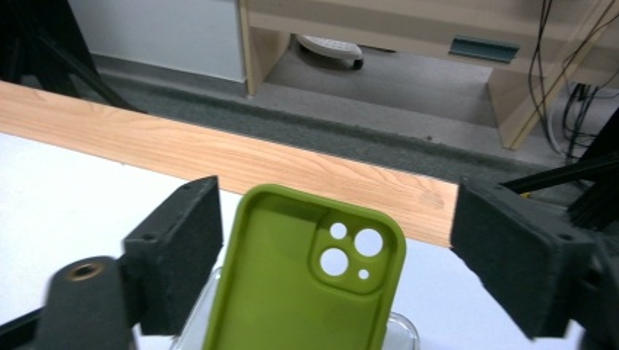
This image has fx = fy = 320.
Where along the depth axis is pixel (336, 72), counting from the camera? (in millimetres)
Around 1737 millimetres
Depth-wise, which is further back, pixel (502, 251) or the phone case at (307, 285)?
The phone case at (307, 285)
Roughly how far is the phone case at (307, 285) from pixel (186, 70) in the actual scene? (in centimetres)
Around 156.4 centimetres
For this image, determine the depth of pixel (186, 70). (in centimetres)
Around 149.5 centimetres
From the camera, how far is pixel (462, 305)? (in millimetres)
Around 222 millimetres
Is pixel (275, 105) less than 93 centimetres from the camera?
No
